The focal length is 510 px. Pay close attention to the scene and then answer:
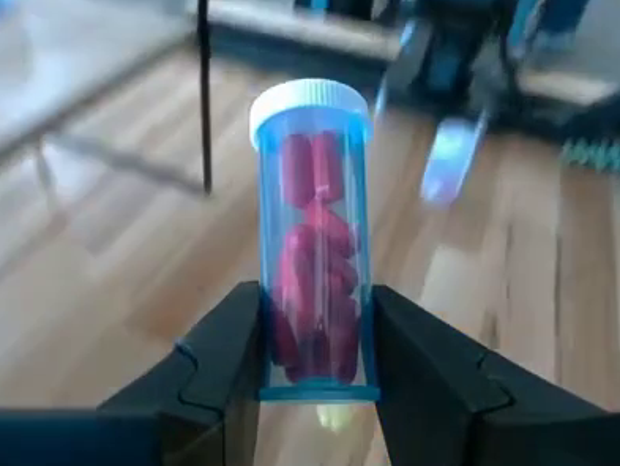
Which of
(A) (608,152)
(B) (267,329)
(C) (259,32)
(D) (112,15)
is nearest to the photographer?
(B) (267,329)

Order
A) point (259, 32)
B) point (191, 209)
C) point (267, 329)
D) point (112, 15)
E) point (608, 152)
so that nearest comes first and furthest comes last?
point (267, 329) < point (112, 15) < point (191, 209) < point (608, 152) < point (259, 32)

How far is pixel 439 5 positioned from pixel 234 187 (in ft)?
0.90

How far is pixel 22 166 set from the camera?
43.8 centimetres

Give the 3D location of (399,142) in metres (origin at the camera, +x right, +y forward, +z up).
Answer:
(0.089, 0.518, 0.091)

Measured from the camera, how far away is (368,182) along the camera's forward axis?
0.46 meters

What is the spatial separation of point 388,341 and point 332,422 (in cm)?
22.6

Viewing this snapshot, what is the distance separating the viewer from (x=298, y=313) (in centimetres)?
9.3

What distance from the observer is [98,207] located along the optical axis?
1.340 feet

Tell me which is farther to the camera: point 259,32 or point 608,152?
point 259,32

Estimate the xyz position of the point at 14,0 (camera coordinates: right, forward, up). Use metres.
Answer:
(-0.203, 0.332, 0.160)

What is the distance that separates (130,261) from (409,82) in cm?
36.3

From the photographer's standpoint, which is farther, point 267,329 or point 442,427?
point 267,329

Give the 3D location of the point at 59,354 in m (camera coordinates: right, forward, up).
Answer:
(-0.156, 0.308, -0.075)

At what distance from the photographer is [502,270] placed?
1.303 feet

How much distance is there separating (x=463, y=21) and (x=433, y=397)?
1.660 feet

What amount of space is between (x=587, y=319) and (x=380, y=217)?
165mm

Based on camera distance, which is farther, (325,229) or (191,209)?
(191,209)

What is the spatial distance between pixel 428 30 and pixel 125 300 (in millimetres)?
405

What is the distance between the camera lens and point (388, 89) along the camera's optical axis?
55.8 cm

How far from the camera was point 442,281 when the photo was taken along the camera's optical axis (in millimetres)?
383

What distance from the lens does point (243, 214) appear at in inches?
16.45

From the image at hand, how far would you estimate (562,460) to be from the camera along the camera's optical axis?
47 mm
